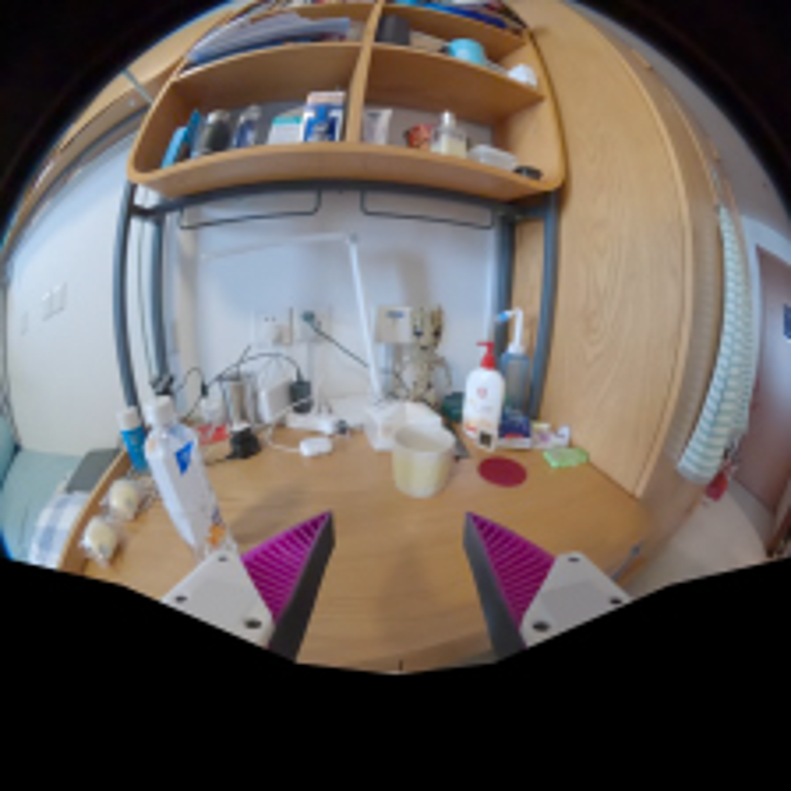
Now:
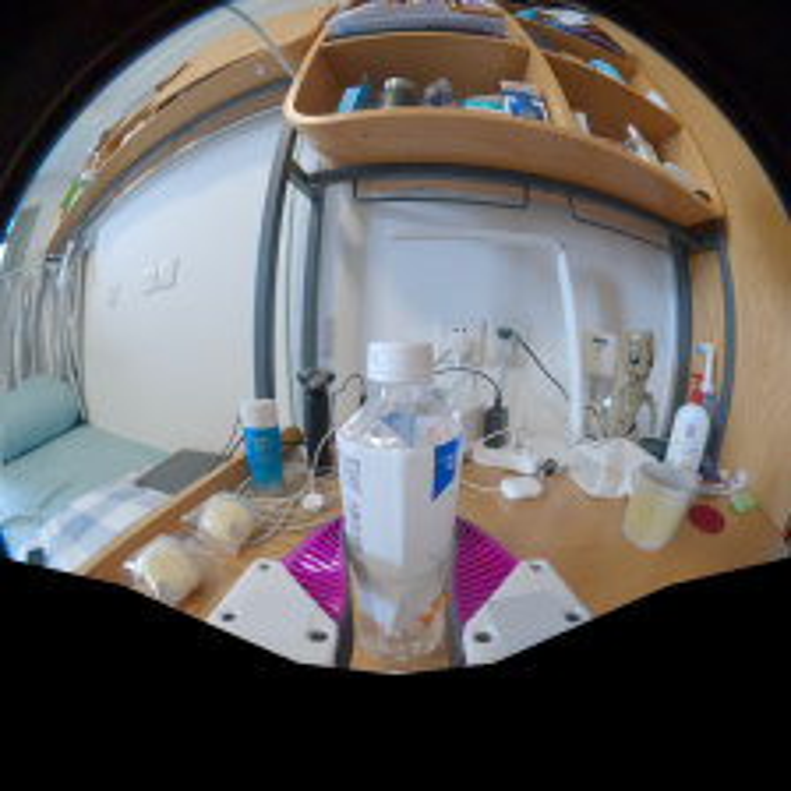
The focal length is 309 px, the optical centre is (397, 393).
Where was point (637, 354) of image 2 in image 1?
[420, 328]
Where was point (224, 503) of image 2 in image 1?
[120, 486]
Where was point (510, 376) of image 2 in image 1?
[317, 350]
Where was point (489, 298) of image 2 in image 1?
[294, 289]
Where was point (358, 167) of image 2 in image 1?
[184, 198]
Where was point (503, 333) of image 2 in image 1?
[306, 317]
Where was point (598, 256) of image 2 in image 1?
[404, 236]
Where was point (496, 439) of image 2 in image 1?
[301, 406]
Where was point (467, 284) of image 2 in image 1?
[276, 279]
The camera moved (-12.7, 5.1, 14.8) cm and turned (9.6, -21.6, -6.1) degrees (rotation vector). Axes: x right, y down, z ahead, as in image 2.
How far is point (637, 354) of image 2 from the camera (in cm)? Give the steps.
Match in image 1: (420, 328)
Lens distortion: too large to triangulate
Estimated depth ≈ 38.5 cm
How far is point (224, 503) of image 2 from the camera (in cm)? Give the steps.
Match in image 1: (120, 486)
Lens distortion: too large to triangulate
Estimated depth ≈ 26.5 cm
